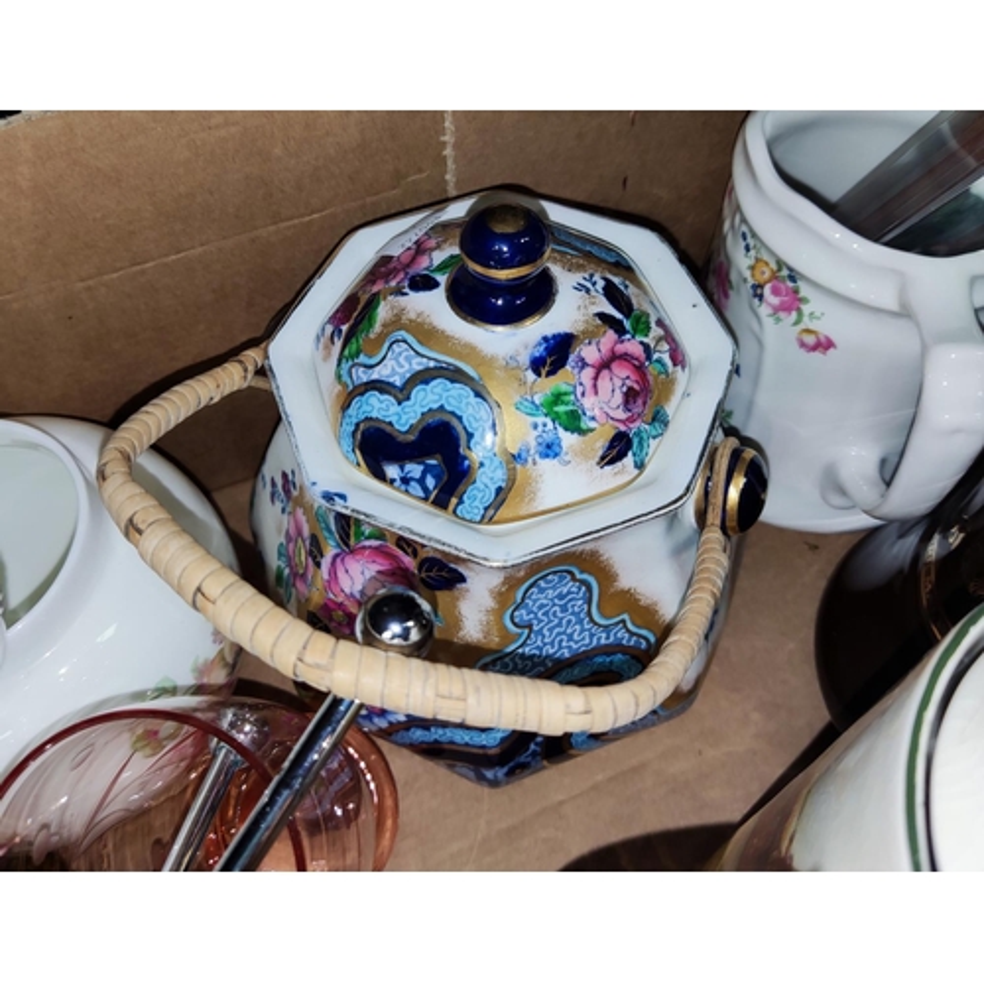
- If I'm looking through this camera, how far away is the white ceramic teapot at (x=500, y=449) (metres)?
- The white ceramic teapot at (x=500, y=449) sits about 0.447 m away.
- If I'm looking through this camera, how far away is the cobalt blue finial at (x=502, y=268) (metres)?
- The cobalt blue finial at (x=502, y=268) sits about 0.433 m away.
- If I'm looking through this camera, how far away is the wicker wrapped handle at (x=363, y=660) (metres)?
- The wicker wrapped handle at (x=363, y=660) sits about 0.411 m away.
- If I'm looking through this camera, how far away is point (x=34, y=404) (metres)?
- Point (x=34, y=404) sits about 0.559 m away.
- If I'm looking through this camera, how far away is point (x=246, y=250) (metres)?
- Point (x=246, y=250) sits about 0.541 m away.
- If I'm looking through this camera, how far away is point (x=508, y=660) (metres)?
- Point (x=508, y=660) sits about 0.483 m away.
